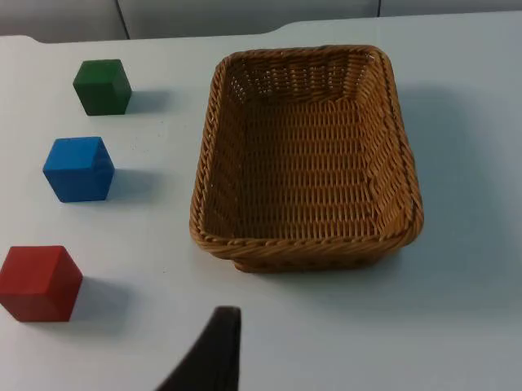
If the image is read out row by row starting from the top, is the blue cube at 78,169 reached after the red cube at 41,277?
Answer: no
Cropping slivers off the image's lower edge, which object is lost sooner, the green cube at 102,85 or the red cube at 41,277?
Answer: the red cube
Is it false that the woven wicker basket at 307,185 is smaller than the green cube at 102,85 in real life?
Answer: yes
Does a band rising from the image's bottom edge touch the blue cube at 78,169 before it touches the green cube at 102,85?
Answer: yes
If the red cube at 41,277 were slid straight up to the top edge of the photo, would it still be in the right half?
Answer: no
